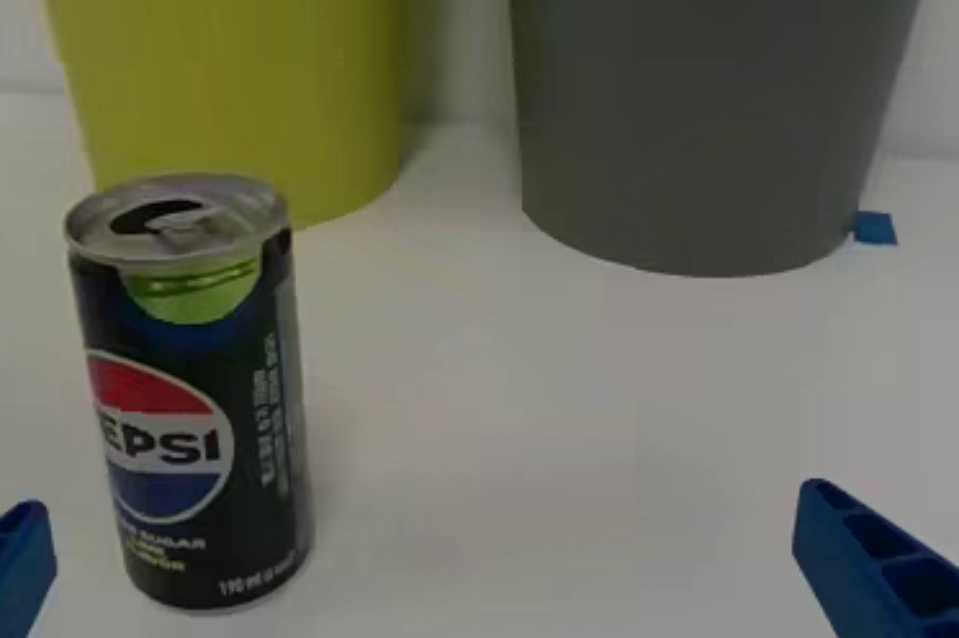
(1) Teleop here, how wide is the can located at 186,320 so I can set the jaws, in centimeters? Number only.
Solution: 5
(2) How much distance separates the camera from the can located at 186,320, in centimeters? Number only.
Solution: 22
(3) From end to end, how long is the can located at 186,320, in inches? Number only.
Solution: 4
